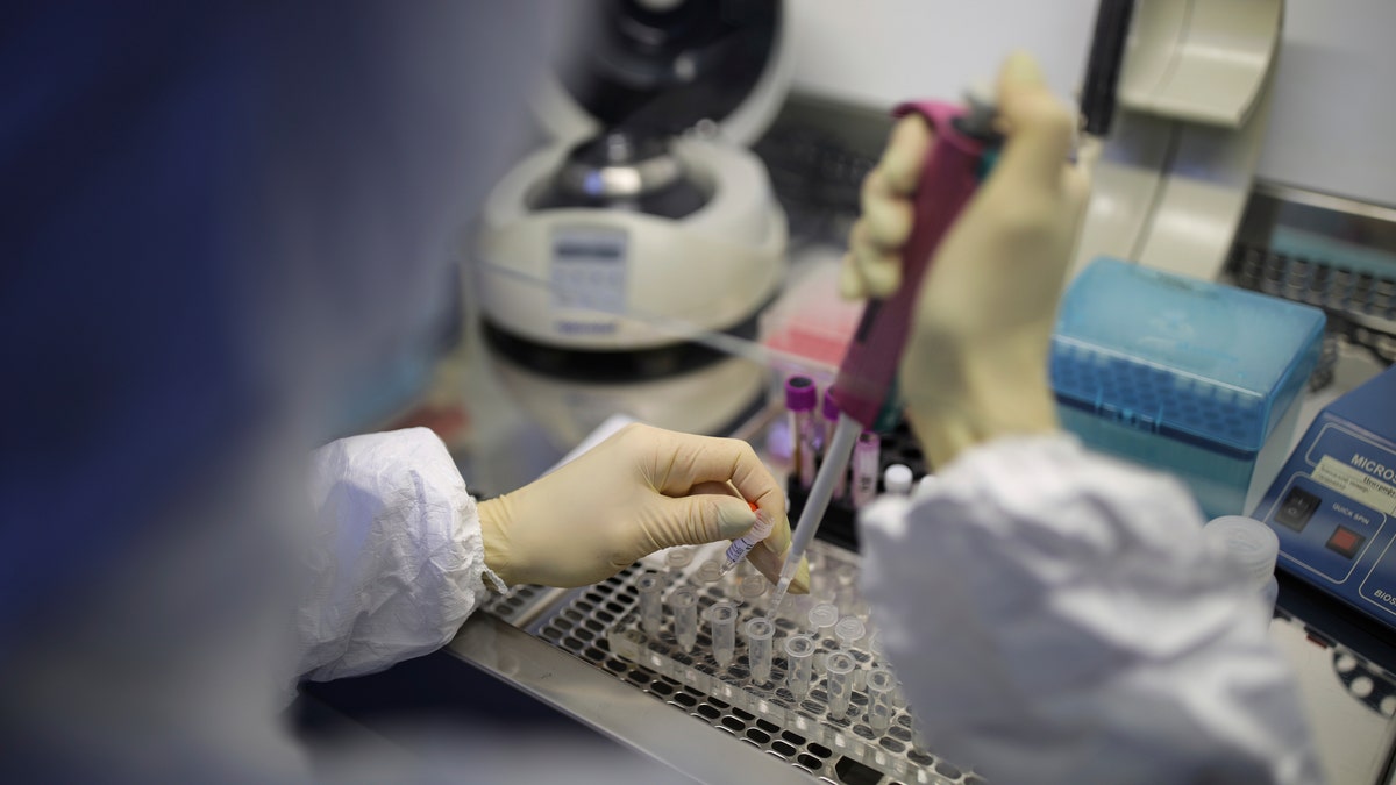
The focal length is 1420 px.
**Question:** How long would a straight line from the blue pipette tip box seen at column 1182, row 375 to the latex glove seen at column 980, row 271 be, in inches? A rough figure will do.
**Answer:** roughly 8 inches

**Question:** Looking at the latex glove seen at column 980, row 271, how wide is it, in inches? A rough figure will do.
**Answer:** roughly 3 inches

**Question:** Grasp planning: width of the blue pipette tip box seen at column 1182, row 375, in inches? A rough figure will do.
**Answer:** roughly 5 inches

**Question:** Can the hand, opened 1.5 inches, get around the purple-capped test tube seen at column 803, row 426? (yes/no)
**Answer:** yes

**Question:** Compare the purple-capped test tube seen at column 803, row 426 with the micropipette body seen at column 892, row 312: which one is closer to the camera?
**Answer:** the micropipette body

